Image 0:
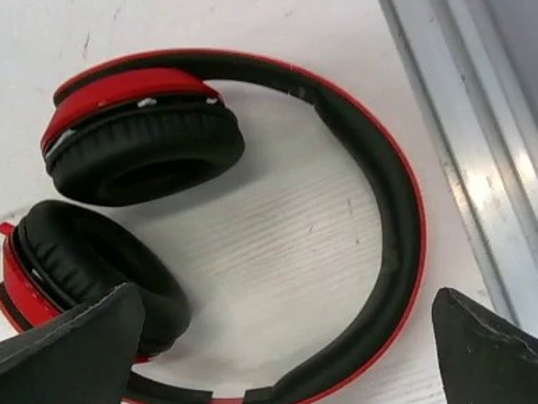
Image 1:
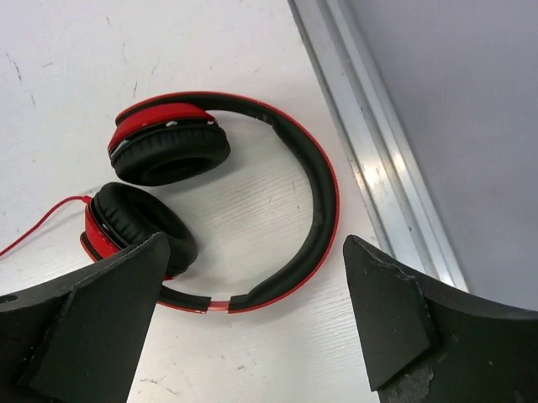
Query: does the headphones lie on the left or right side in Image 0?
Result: left
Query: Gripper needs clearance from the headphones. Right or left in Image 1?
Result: right
